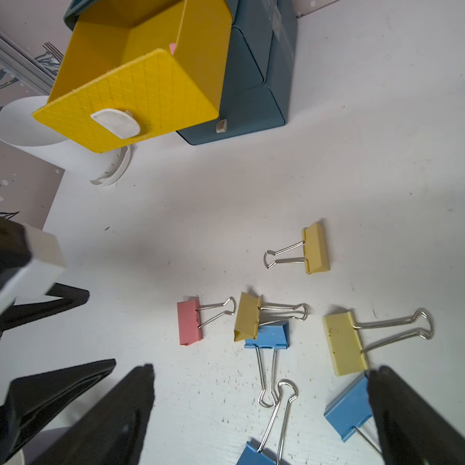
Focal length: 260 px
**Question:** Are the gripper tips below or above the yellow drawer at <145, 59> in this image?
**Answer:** below

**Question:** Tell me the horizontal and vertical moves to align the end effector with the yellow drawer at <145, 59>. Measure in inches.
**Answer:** 3.3 inches left / 4.2 inches up

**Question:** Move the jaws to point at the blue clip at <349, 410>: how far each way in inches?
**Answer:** 3.1 inches right / 5.9 inches down

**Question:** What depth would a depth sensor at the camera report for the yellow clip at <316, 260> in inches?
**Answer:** ~11.6 inches

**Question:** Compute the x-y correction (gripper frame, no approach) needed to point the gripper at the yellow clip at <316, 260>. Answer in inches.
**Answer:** 2.5 inches right / 2.8 inches down

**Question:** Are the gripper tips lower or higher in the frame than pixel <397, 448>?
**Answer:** higher

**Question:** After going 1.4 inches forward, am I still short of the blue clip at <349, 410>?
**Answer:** yep

